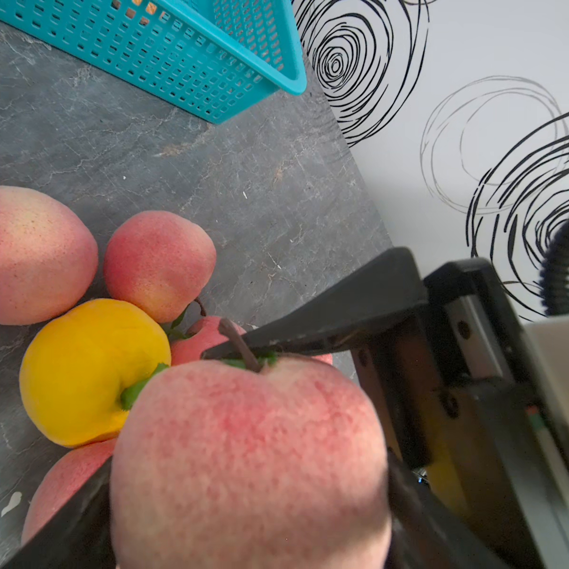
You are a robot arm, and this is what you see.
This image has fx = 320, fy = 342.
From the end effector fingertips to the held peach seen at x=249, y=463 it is 31 mm.
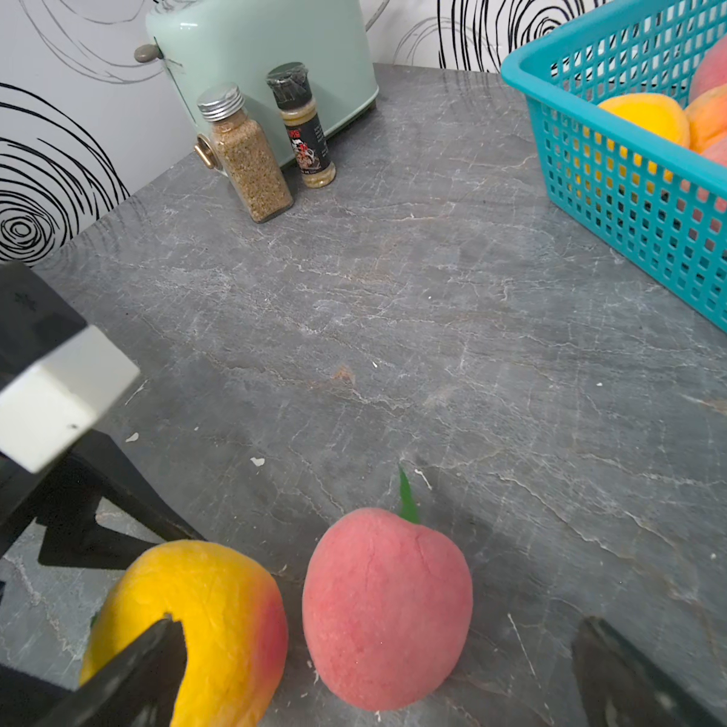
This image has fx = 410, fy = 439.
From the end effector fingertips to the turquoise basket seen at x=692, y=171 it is 223 mm.
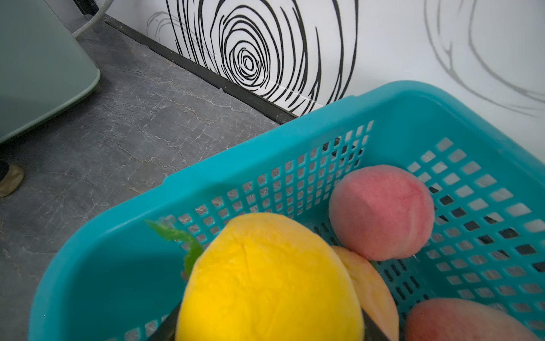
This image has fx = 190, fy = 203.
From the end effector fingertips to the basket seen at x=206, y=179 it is 59 mm.
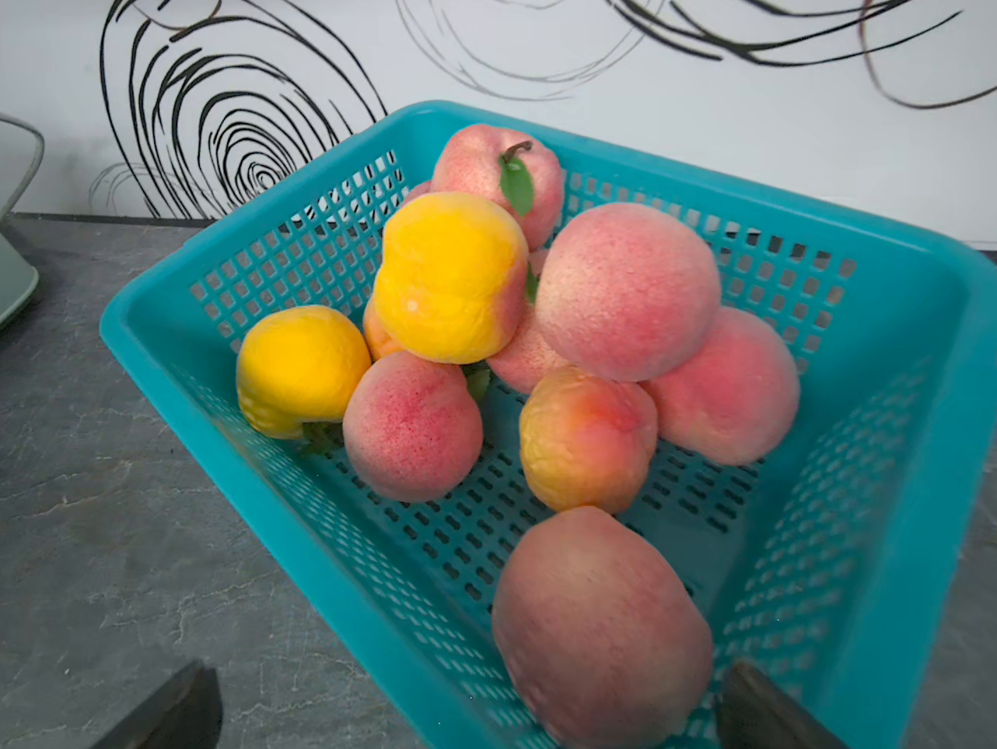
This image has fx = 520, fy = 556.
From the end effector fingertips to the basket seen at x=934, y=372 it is 199 mm.
